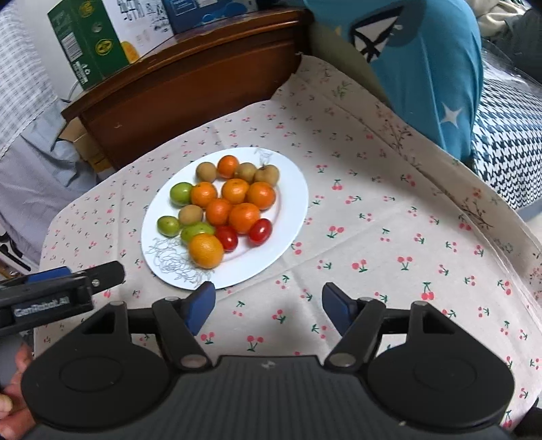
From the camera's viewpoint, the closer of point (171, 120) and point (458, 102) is point (458, 102).
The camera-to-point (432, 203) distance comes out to 0.223 m.
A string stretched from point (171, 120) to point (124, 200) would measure 0.182 m.
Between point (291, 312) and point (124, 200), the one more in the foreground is point (291, 312).
